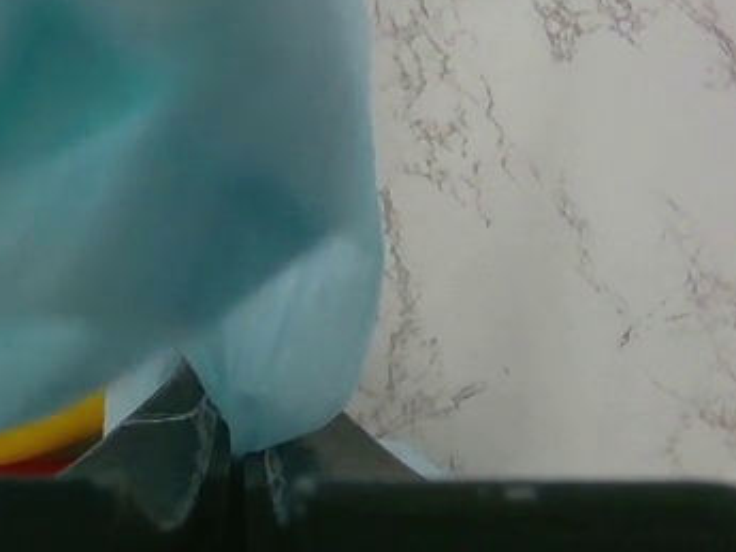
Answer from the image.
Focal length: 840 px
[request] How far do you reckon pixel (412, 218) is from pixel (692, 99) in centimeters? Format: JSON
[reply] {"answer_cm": 19}
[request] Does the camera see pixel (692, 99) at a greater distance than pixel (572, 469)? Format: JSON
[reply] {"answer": true}
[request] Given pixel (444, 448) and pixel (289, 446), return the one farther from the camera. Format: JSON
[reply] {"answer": "pixel (444, 448)"}
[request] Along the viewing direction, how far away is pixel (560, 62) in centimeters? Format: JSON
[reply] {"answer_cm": 49}
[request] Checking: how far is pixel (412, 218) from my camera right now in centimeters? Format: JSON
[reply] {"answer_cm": 43}
